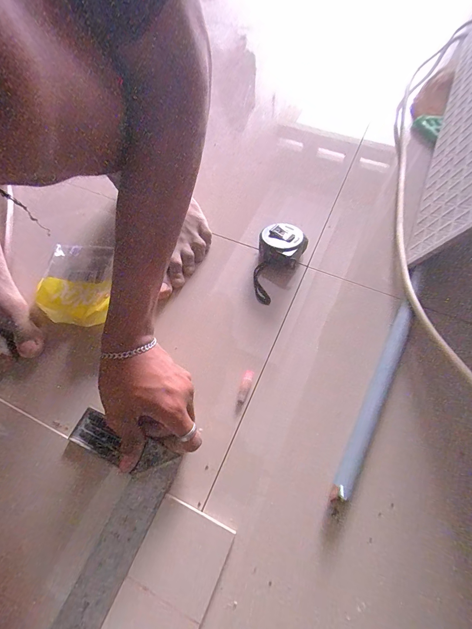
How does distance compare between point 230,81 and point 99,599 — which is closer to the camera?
point 99,599

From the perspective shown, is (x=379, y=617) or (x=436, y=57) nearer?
(x=379, y=617)

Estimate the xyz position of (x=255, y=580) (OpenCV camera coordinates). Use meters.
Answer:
(0.019, 0.255, 0.294)

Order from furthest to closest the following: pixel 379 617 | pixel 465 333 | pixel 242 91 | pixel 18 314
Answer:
pixel 242 91
pixel 465 333
pixel 18 314
pixel 379 617

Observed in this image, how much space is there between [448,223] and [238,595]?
465 millimetres

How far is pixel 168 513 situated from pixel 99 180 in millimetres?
493

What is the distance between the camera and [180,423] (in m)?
0.300

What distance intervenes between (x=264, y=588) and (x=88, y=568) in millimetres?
169

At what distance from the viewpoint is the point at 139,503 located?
1.046 feet

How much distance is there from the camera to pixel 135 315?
0.307 metres

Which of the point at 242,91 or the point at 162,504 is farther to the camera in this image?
the point at 242,91

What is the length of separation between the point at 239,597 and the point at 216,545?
4.5 cm

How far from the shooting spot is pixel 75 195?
0.536 metres

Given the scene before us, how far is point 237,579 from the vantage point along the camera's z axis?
295 millimetres

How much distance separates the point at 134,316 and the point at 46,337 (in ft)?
0.576

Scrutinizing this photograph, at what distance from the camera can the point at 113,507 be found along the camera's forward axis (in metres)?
0.315

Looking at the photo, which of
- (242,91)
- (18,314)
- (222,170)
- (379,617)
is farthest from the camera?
(242,91)

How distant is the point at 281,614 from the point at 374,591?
0.089 metres

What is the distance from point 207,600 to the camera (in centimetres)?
28.7

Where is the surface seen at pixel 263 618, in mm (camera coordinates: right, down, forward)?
(25, 279, 280)

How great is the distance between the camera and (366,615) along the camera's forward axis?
0.279 metres

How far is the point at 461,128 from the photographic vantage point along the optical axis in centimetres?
45.5

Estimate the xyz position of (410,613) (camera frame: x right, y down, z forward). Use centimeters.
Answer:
(15.6, 26.7, 27.4)
